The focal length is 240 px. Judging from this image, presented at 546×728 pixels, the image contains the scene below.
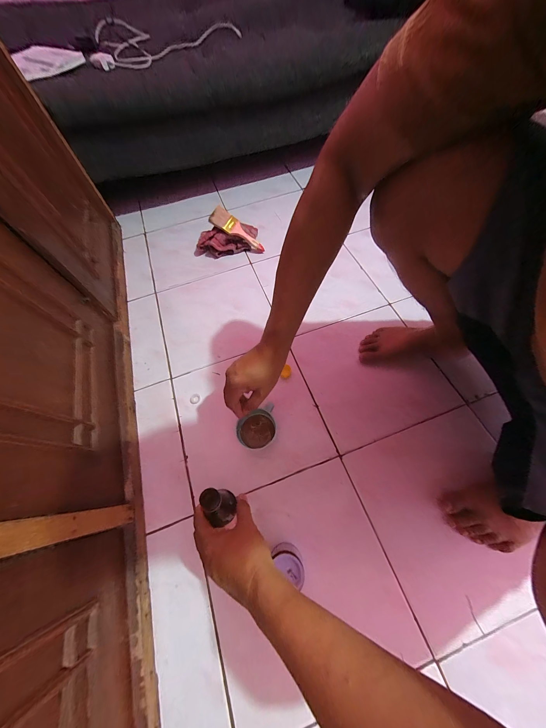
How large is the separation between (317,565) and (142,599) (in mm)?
292

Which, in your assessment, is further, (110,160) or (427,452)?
(110,160)

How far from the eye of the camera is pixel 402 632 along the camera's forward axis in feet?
1.20

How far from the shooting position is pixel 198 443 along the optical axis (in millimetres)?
506

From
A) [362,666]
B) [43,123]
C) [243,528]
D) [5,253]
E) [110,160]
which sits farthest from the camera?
[110,160]

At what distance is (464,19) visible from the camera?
0.16 meters

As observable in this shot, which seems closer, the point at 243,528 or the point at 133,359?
the point at 243,528

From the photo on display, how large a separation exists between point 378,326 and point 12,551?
2.342ft

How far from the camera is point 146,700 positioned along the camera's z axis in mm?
330

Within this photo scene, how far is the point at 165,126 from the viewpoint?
759 millimetres

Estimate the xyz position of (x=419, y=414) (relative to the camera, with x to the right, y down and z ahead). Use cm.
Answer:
(31.7, 11.0, 51.4)

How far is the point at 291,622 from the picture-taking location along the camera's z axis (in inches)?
7.99

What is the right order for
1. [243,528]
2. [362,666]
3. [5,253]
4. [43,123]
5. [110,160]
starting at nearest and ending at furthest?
[362,666] < [243,528] < [5,253] < [43,123] < [110,160]

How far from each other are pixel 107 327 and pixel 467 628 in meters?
0.89

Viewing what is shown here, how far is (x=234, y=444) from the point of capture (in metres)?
0.50

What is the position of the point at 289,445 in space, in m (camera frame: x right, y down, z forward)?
(0.035, 0.172, 0.499)

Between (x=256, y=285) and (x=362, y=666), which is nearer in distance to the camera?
(x=362, y=666)

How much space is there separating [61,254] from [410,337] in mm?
780

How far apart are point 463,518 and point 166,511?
1.747 ft

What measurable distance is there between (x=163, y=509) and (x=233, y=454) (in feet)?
0.53

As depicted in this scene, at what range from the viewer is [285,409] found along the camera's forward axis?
0.53 metres

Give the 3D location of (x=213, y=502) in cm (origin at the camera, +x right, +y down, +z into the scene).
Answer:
(-8.1, 18.8, 32.2)

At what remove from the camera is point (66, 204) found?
578mm
